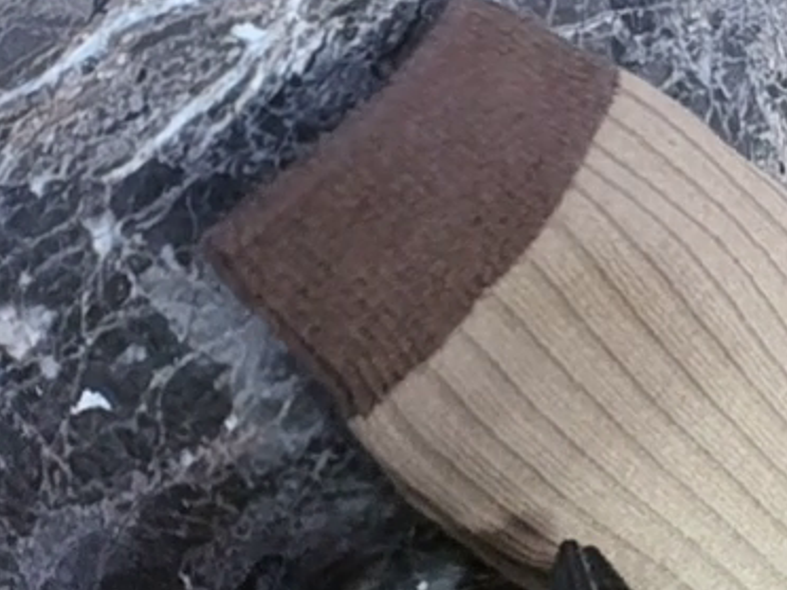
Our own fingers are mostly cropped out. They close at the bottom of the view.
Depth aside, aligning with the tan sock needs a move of 0.9 inches to the right and 1.0 inches up.
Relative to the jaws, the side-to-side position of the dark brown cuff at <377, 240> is 0.3 inches to the left.
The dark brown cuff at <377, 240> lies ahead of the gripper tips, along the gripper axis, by 1.0 inches.
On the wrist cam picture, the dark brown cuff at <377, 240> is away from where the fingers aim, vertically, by 1.5 inches up.
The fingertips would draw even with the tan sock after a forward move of 0.9 inches.
